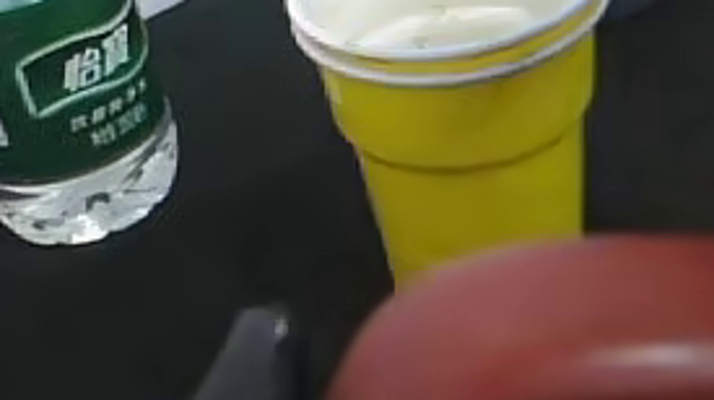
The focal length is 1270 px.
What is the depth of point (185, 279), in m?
0.347
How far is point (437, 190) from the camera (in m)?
0.288
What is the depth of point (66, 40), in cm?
34.3
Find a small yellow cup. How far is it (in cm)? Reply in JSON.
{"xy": [447, 19], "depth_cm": 31.8}
